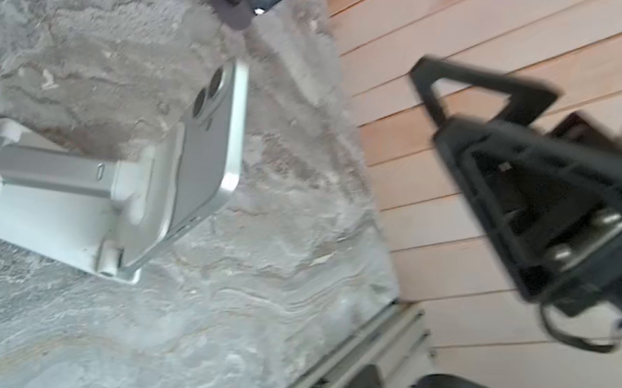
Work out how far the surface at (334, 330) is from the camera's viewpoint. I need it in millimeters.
About 545 mm.
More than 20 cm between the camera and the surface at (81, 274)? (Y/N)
Y.
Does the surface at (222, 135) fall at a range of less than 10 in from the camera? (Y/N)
Y.
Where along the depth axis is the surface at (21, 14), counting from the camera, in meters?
About 0.275 m.
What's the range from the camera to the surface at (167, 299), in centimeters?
About 33.9 cm.
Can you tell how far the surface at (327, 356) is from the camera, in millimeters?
About 518 mm.
